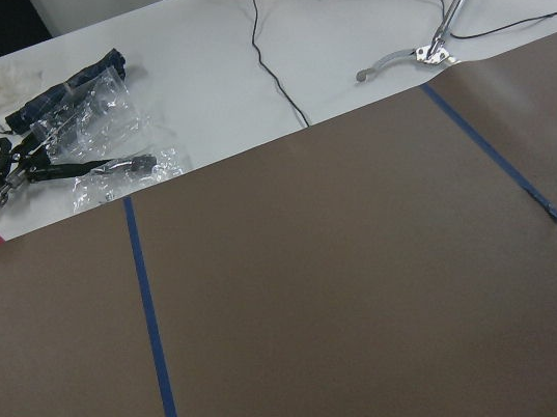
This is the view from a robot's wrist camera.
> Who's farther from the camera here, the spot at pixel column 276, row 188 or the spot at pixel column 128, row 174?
spot at pixel column 128, row 174
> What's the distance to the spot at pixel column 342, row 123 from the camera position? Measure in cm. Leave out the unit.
59.8
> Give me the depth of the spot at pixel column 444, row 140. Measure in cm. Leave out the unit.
55.5
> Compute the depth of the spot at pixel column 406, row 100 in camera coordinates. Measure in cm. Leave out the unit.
60.6
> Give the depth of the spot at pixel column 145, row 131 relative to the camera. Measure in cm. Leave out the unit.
82.2
